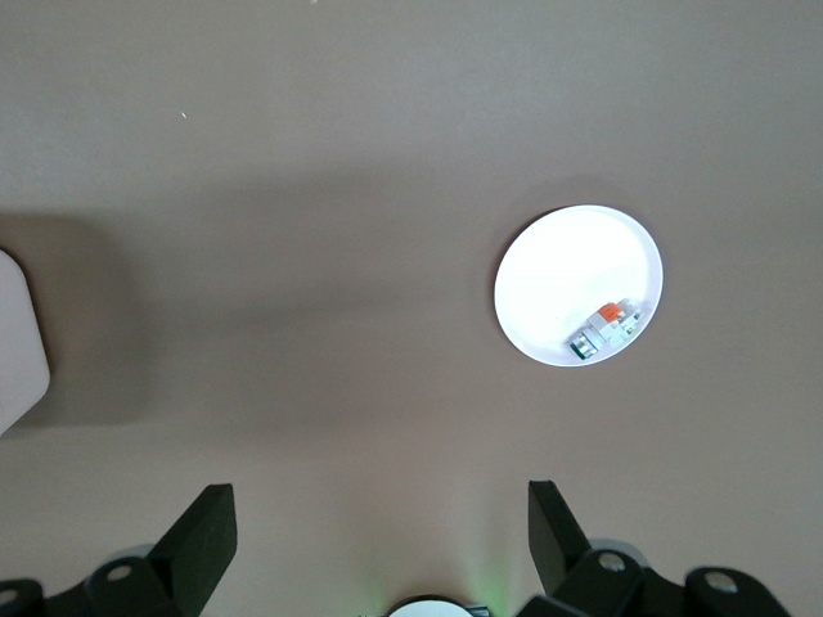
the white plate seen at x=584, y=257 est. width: 18.1 centimetres.
